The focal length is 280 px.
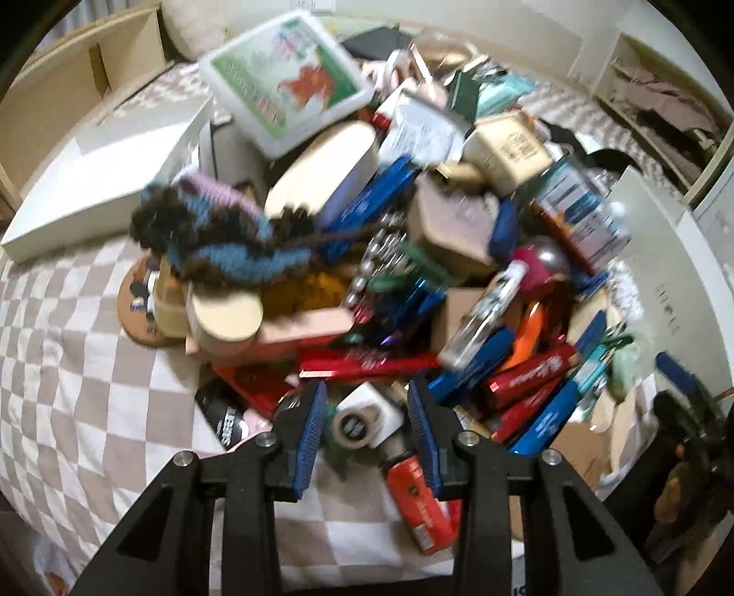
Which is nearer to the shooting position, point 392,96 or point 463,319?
point 463,319

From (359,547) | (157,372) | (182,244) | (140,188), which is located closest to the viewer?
(182,244)

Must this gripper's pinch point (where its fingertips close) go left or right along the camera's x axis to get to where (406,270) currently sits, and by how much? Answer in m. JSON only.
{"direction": "right", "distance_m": 0.022}

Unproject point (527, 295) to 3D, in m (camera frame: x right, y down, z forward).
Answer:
(0.103, -0.012, 0.157)

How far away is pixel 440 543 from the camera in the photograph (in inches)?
4.93

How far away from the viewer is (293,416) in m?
0.09

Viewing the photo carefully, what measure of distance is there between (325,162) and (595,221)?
0.22 m

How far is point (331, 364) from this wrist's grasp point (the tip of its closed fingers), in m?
0.02

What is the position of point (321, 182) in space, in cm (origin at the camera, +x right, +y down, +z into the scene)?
(-2.5, -7.7, 15.0)

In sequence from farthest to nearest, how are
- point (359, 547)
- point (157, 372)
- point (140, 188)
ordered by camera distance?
point (140, 188) → point (157, 372) → point (359, 547)

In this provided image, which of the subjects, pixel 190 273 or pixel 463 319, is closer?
pixel 190 273

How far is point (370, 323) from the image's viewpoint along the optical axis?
16.6cm

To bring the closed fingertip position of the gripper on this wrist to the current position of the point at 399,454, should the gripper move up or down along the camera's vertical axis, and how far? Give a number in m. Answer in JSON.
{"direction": "down", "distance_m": 0.051}

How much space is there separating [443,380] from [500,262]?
0.08 metres

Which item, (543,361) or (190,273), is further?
(543,361)

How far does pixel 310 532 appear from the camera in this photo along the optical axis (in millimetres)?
126

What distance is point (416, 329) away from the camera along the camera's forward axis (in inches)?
6.55

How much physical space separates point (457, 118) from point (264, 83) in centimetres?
15.8

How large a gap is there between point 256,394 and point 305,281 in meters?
0.07

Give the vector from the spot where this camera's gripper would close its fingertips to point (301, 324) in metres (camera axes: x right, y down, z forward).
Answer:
(-0.033, -0.030, 0.015)

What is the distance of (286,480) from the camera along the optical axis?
0.216 feet

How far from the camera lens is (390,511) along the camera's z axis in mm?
141

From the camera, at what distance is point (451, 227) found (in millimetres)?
152

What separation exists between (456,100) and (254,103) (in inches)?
6.54

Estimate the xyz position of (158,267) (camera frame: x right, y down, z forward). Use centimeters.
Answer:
(-17.0, -3.9, 18.7)

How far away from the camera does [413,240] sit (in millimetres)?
149

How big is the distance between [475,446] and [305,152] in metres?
0.18
